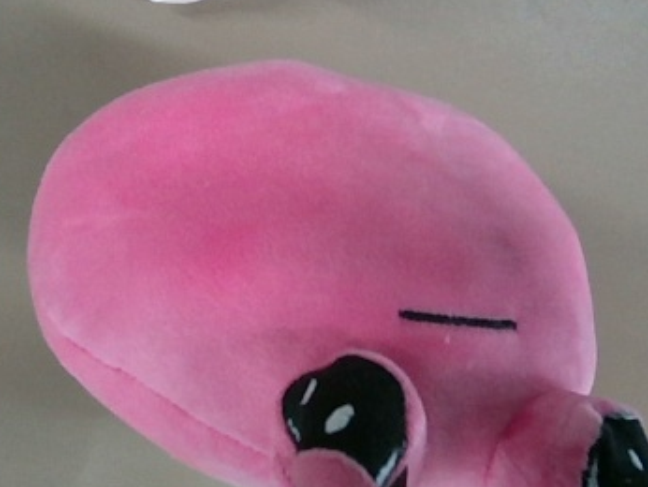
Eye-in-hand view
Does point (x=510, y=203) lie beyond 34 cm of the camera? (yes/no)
No.

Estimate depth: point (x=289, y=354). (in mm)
179 mm.

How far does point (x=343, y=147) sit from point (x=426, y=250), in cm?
4.0 cm.

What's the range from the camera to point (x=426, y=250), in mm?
186 mm.

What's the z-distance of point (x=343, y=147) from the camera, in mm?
205 mm.

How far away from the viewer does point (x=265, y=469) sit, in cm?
18.4 cm.

